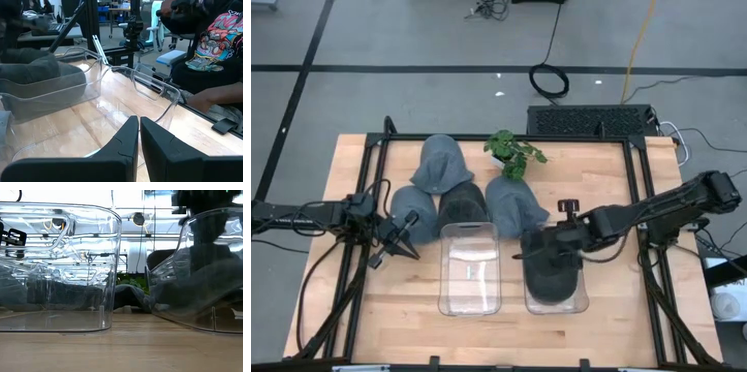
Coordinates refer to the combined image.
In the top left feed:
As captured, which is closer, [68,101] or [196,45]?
[68,101]

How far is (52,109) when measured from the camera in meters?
0.392

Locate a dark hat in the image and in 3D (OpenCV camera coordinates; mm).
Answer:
(34,70), at (-185, -42, 347)

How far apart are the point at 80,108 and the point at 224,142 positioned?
0.326m

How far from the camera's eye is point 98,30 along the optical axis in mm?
772

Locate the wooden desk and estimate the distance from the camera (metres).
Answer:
[196, 132], 0.342 metres

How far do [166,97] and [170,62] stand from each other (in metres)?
0.519

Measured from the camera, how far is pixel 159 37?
8.845 ft

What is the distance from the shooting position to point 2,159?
26.6 cm

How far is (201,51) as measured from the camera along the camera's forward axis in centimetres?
73.7

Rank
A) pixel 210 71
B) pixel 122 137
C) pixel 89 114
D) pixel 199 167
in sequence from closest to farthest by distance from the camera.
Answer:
pixel 199 167, pixel 122 137, pixel 89 114, pixel 210 71

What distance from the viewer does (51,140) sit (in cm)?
31.8

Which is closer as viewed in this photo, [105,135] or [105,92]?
[105,135]

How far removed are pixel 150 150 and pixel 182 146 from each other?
0.068ft

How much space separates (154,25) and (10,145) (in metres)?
2.598

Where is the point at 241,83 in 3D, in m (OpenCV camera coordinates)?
(0.398, -0.024, 0.536)

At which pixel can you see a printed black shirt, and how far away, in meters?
(226, 45), 0.640 meters

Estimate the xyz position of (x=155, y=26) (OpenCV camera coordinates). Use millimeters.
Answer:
(519, -996, 2525)

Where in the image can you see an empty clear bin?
[110,109]

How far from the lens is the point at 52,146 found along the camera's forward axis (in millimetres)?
303

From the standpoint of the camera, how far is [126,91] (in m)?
0.497
